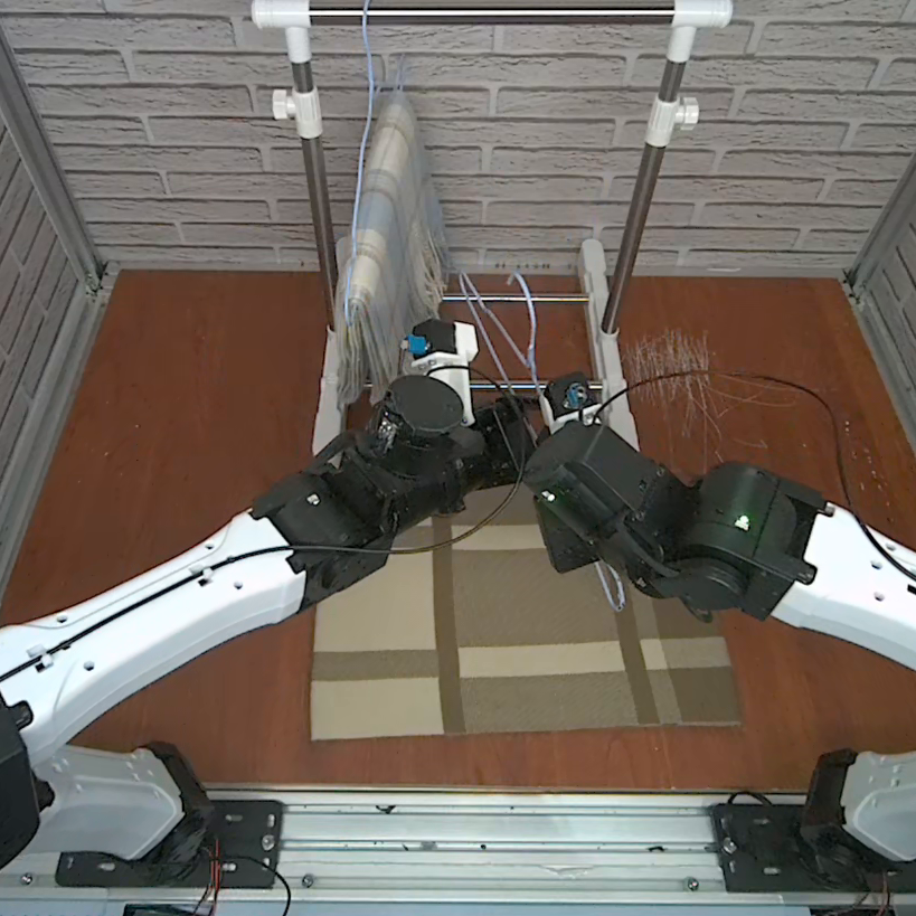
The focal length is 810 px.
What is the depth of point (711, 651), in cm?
86.5
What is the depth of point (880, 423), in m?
1.063
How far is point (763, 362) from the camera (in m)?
1.130
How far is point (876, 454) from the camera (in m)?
1.032
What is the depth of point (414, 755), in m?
0.812
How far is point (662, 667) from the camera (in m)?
0.858
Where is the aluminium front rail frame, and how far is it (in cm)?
(615, 902), 71.4 cm
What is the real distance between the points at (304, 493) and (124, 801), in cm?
25.4
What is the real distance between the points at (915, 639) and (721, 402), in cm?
67.1
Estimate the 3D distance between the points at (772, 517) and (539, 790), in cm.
47.2
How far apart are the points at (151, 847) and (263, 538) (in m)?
0.302
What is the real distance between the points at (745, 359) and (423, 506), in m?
0.699
